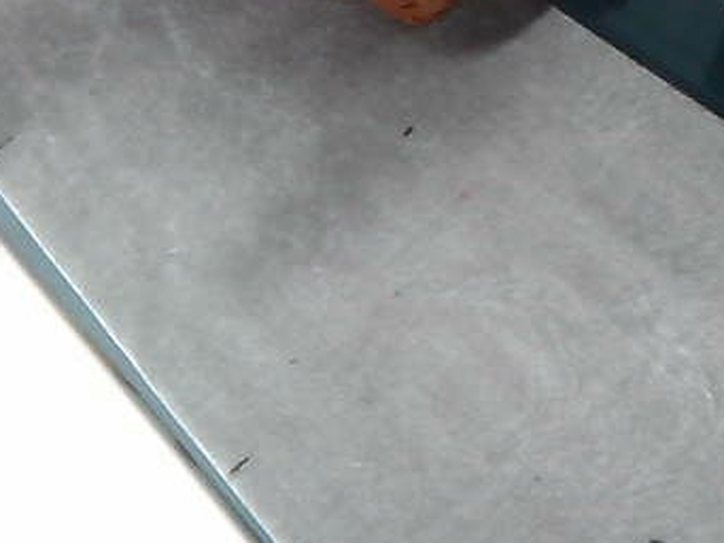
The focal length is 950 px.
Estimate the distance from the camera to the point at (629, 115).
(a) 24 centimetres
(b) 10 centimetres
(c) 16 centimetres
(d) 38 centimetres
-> d
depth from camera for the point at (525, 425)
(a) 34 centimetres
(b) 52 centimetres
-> a
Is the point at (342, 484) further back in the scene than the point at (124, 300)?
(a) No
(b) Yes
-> a
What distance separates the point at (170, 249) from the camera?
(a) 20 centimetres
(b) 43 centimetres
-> b
